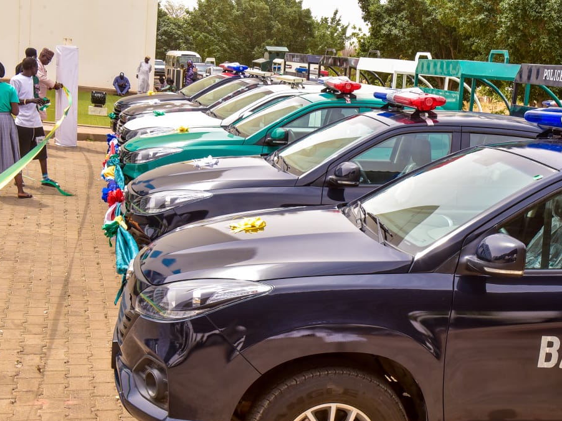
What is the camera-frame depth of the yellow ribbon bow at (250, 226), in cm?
437.9
